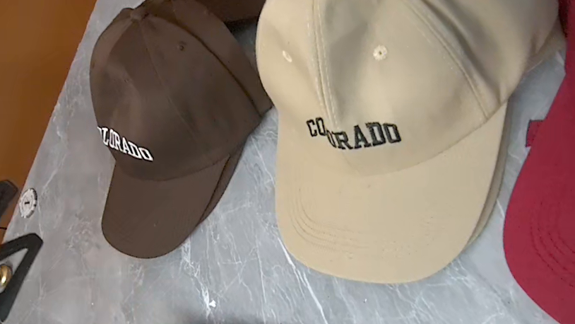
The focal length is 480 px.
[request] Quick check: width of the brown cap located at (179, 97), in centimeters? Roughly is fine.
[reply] I'd estimate 15 centimeters.
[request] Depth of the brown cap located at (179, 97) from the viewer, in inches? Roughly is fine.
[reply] It's about 16 inches away.
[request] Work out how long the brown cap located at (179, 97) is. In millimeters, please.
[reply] About 247 millimeters, I think.
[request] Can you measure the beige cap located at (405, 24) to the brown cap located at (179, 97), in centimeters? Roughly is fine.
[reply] Roughly 20 centimeters.
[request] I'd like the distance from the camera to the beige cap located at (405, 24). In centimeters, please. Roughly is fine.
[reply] Looks like 29 centimeters.
